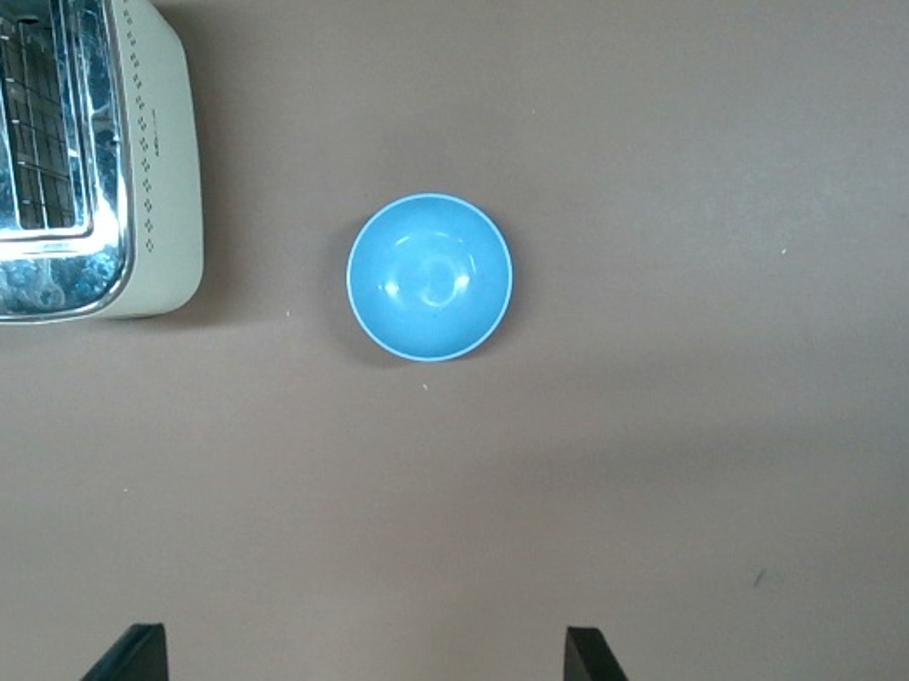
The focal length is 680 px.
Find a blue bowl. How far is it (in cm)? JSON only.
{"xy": [430, 258], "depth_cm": 58.8}
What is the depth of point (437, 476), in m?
0.635
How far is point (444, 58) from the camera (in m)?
0.579
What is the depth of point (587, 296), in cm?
61.0
